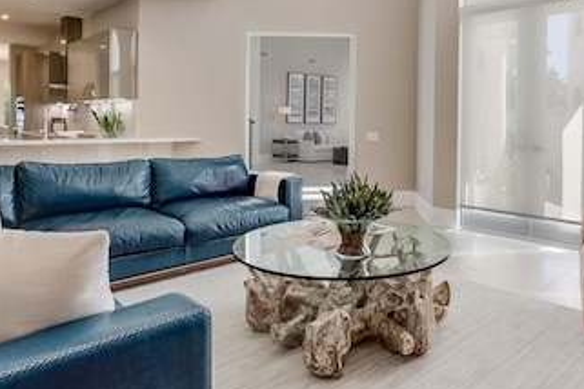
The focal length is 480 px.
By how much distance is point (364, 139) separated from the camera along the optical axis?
20.8ft

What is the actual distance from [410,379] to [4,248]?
179 centimetres

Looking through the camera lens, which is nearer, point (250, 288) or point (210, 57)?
point (250, 288)

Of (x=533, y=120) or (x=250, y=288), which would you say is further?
(x=533, y=120)

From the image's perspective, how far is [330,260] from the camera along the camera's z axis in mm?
2672

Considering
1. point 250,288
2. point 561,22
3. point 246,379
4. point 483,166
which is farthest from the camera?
point 483,166

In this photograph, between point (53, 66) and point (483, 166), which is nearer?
point (483, 166)

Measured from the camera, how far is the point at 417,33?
5.96 metres

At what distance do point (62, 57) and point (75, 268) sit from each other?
8.70 meters

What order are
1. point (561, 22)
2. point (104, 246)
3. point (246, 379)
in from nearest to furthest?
point (104, 246) → point (246, 379) → point (561, 22)

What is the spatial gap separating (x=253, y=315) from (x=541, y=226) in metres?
3.20

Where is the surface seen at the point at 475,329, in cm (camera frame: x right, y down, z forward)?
(109, 77, 283)

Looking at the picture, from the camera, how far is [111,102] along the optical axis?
723cm

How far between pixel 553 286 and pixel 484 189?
1747 mm

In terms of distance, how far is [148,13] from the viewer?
6392 mm

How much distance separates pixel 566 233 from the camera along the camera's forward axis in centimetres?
443

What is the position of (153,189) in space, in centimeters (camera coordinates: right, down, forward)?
(-115, -8, 428)

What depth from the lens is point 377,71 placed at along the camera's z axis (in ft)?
20.3

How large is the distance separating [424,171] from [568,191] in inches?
70.1

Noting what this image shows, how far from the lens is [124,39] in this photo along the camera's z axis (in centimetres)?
646

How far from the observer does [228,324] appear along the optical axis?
10.0ft

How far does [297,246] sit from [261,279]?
0.91ft

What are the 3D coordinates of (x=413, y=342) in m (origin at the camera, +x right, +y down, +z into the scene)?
(0.64, 0.73, 2.52)
